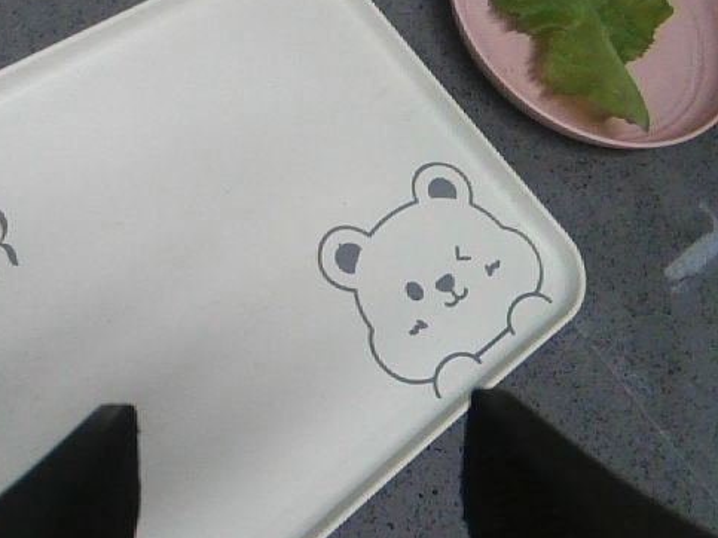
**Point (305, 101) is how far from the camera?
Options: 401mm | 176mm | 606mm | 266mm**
401mm

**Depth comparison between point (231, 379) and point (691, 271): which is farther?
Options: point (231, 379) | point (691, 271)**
point (691, 271)

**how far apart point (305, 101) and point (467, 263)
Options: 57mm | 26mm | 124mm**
124mm

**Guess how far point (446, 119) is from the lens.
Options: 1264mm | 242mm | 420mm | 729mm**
420mm

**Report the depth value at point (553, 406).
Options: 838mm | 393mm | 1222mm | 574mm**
393mm

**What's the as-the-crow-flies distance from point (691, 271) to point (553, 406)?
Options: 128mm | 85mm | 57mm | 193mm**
128mm

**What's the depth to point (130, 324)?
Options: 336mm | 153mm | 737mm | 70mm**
336mm

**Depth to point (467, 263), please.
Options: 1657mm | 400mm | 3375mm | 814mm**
400mm

